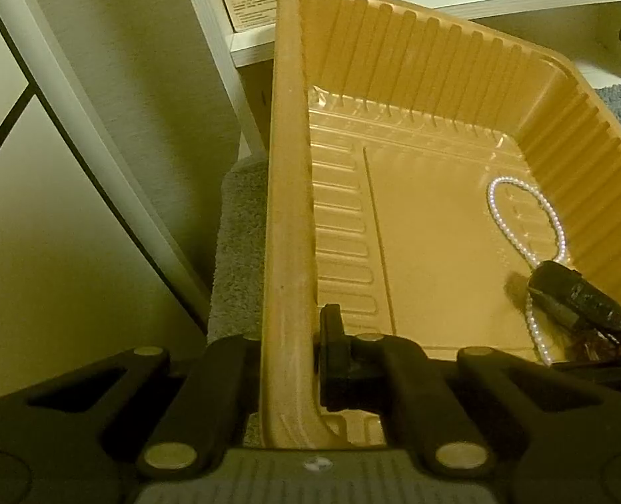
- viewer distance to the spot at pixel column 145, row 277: 501 mm
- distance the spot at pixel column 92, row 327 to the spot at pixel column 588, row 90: 422 mm
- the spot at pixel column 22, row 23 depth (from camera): 307 mm
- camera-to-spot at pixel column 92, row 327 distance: 396 mm
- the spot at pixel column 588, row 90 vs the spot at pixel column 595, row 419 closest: the spot at pixel column 595, row 419
